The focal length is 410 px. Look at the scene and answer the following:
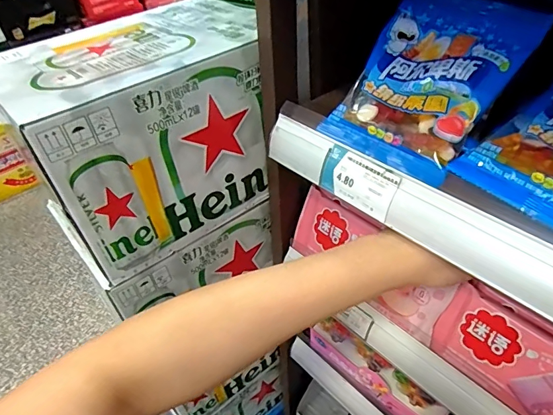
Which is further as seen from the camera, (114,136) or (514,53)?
(114,136)

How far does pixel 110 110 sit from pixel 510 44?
0.992 ft

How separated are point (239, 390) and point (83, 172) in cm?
46.2

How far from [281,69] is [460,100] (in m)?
0.16

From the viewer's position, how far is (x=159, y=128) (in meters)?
0.36

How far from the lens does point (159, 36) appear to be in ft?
1.44

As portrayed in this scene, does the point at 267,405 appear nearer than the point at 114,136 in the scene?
No

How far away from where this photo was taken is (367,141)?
0.34m

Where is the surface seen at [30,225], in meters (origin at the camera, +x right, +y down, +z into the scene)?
(-0.830, 0.064, 1.404)

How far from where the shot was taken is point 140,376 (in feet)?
0.87

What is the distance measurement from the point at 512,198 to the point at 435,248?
0.203 feet

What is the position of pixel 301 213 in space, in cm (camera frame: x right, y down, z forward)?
(3.1, 0.8, 49.0)

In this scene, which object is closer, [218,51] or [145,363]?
[145,363]

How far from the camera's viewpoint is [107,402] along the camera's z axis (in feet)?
0.83

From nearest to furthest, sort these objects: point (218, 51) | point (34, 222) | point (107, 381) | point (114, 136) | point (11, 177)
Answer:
point (107, 381) < point (114, 136) < point (218, 51) < point (34, 222) < point (11, 177)

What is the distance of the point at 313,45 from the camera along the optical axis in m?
0.42

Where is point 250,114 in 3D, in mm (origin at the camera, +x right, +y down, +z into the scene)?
(-26, -91, 418)

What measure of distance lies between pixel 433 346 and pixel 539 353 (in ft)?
0.31

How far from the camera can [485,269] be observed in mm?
275

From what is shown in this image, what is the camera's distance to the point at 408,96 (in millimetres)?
334

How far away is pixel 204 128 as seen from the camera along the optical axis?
1.283 ft

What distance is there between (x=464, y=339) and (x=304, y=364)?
340mm

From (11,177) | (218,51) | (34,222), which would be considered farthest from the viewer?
(11,177)
